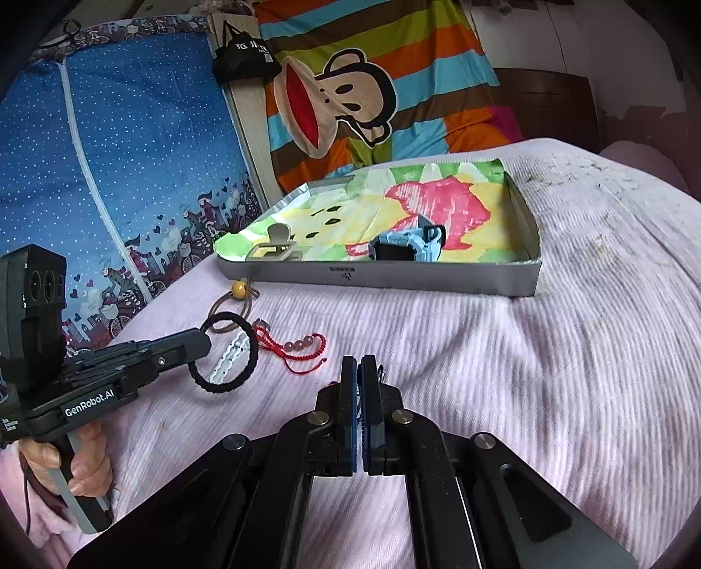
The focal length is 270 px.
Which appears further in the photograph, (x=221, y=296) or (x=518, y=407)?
(x=221, y=296)

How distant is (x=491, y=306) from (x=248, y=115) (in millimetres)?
1488

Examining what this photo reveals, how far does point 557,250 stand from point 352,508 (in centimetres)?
25.5

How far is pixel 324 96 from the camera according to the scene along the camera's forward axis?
114.3 centimetres

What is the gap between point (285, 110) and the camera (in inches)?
47.04

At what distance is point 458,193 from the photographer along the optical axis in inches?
12.98

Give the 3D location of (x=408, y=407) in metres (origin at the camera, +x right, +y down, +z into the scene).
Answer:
(0.032, 0.064, 0.142)

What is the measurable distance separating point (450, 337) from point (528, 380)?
0.200 ft

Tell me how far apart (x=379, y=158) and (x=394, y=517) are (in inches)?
52.73

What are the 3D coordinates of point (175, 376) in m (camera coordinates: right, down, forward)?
(-0.158, 0.073, 0.196)

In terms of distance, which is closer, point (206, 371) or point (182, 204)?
point (206, 371)

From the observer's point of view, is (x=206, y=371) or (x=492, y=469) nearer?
(x=492, y=469)

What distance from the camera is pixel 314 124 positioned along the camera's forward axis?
3.896 ft

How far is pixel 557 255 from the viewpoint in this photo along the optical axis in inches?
7.39

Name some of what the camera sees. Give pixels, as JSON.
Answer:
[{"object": "red cord bracelet", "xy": [302, 346]}]

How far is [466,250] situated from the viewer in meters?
0.245

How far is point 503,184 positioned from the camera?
0.304 m

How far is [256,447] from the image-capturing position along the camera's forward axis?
0.068 m
